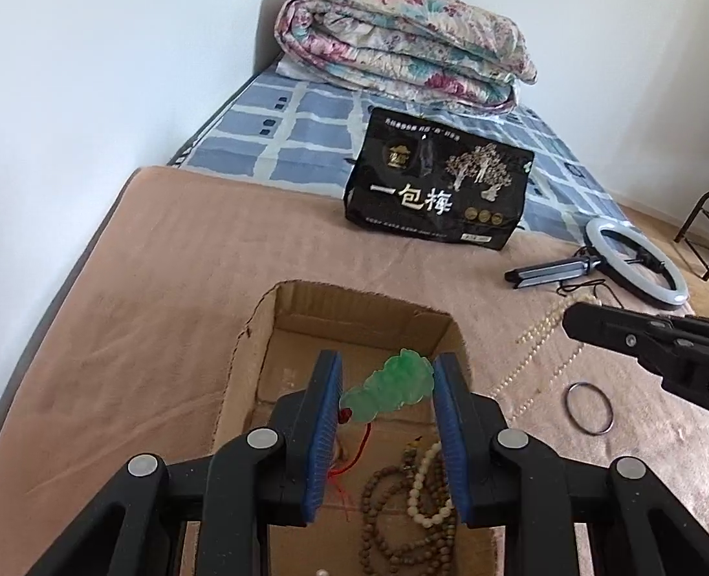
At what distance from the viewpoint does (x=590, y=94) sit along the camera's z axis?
4.530 feet

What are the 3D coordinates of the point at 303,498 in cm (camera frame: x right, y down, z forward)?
(-1.0, 3.9, 6.7)

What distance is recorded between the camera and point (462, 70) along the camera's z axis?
3.172 feet

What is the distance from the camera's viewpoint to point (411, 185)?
480 millimetres

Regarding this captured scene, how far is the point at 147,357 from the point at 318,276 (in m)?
0.203

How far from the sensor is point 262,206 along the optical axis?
0.498m

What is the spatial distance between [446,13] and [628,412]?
3.233 feet

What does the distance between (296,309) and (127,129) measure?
32.6 cm

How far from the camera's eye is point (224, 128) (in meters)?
0.688

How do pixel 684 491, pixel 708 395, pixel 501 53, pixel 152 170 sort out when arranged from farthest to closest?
pixel 501 53
pixel 152 170
pixel 684 491
pixel 708 395

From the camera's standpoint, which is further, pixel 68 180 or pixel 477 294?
pixel 477 294

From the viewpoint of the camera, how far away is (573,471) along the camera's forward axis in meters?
0.068

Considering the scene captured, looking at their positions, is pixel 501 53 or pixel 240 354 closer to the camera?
pixel 240 354

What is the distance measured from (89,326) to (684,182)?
8.304 ft

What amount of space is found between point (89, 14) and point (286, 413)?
40.5 centimetres

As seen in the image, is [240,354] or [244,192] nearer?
[240,354]

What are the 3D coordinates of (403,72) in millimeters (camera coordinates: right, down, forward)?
(126, -578, 959)

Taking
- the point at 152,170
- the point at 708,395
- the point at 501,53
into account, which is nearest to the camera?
the point at 708,395

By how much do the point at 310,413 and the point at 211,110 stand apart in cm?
79.2

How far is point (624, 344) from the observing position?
0.141 m

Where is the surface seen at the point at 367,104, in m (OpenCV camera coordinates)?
(0.028, -0.457, 0.924)

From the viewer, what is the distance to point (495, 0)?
115.6cm

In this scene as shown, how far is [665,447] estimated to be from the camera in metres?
0.338
